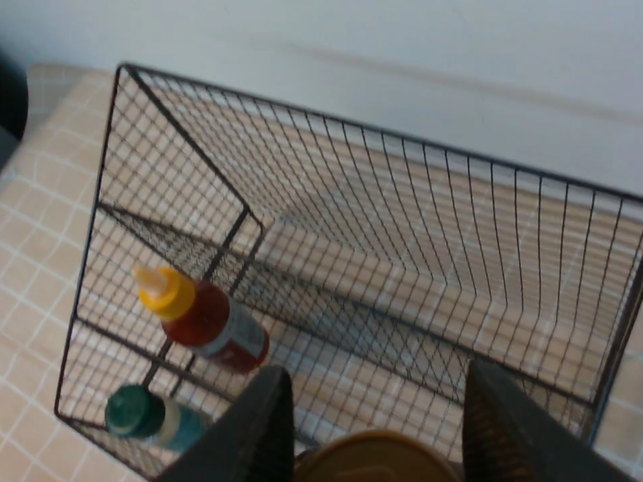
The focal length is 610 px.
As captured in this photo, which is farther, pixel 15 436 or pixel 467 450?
pixel 15 436

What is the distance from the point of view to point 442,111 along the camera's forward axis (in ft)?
1.699

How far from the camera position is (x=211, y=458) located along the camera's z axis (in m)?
0.082

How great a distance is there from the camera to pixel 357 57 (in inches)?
20.03

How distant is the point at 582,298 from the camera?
19.83 inches

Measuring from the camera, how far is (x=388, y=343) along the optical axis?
544 mm

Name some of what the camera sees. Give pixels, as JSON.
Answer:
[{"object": "tan cap", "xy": [378, 458]}]

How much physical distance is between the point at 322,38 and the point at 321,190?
0.180 metres

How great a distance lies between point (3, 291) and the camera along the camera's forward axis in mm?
738

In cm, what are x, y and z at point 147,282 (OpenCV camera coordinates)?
(-11.6, 2.8, 41.4)

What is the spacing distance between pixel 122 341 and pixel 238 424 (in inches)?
17.67

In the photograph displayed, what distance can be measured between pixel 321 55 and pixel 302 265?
0.205 metres

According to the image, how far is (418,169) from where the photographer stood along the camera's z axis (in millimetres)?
622

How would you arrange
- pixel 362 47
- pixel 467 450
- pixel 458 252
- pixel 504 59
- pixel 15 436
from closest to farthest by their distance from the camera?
pixel 467 450
pixel 504 59
pixel 362 47
pixel 458 252
pixel 15 436

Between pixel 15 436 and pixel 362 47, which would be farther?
pixel 15 436

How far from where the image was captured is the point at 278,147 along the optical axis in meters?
0.689

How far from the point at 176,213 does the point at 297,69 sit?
0.788ft

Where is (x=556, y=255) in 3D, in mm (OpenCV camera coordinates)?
(208, 13, 528)
